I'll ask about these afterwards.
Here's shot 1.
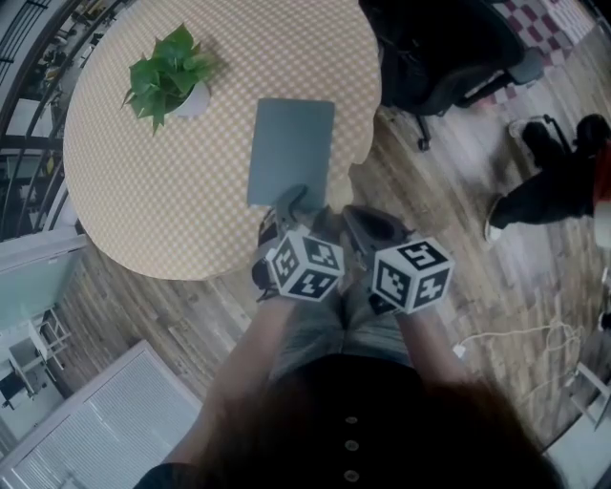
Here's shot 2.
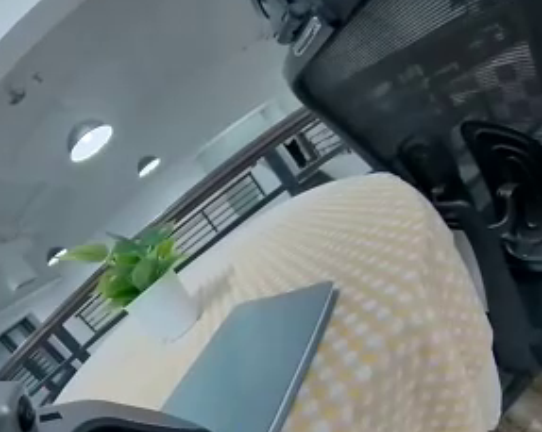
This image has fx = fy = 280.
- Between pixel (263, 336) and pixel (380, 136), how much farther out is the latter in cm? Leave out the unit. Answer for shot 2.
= 30.6
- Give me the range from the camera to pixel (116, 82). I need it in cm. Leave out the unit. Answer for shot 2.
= 347.6
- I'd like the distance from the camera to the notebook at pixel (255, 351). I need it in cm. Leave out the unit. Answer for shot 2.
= 23.2
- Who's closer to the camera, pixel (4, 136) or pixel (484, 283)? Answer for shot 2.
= pixel (484, 283)
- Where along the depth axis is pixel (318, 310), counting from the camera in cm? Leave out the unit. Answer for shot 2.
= 24.1
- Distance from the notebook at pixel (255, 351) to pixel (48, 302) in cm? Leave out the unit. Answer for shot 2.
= 574.8
